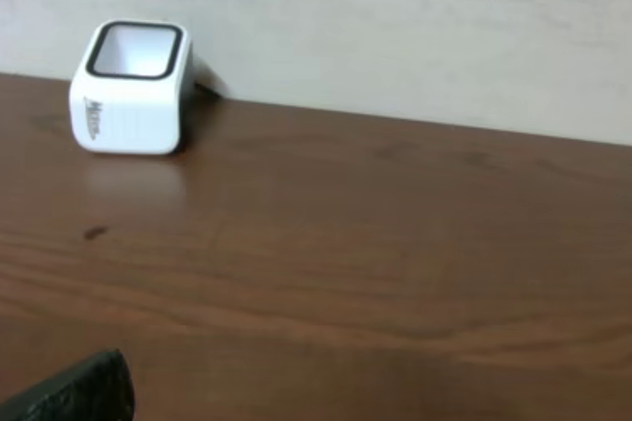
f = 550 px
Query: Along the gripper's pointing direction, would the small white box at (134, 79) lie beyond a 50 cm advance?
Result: no
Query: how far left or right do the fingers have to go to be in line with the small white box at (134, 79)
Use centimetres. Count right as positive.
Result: -22.3
